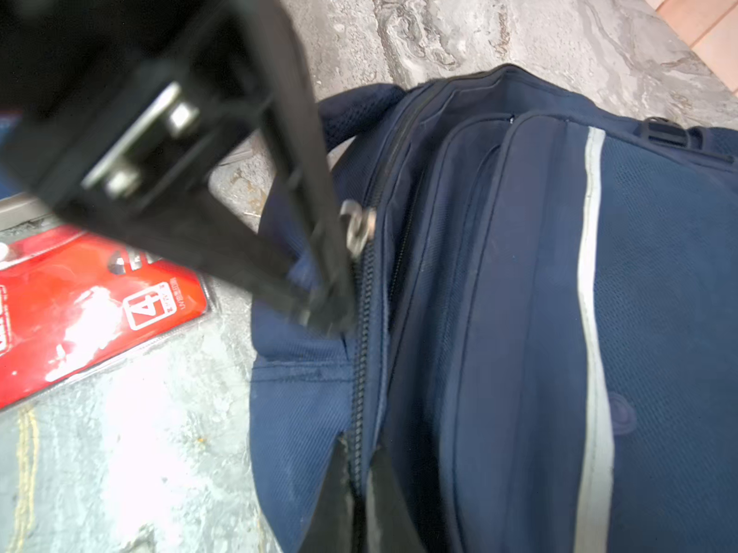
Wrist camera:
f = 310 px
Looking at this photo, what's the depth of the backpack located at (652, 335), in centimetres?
Approx. 13.9 cm.
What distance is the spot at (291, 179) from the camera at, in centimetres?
Approx. 7.0 cm.
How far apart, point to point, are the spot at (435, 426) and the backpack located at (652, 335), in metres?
Approx. 0.105 m.
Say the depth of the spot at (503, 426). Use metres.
Approx. 0.111 m.
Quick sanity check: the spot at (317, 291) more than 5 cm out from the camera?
Yep.
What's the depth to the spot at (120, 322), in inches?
Approx. 6.0 in.
